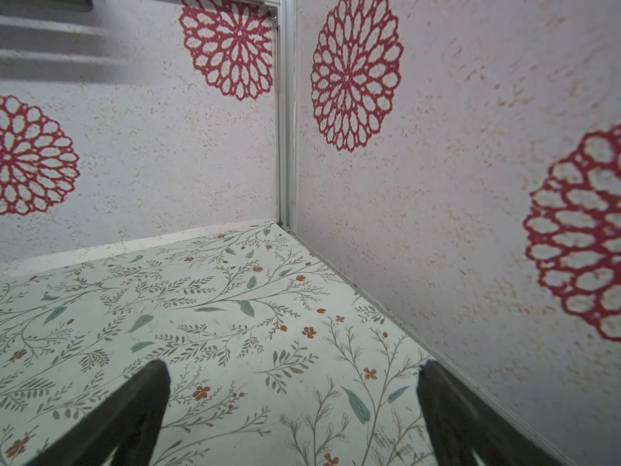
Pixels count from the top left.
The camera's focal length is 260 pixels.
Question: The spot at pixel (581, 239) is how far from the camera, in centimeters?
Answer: It's about 22.4 centimeters away.

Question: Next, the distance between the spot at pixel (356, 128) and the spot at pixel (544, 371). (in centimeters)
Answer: 34.9 centimeters or so.

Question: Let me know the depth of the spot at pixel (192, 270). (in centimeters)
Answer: The camera is 41.7 centimeters from the spot at pixel (192, 270).

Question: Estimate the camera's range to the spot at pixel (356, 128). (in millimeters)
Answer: About 413 millimeters.

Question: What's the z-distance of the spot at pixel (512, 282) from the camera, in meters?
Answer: Looks like 0.273 meters.

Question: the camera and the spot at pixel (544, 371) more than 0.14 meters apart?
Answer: Yep

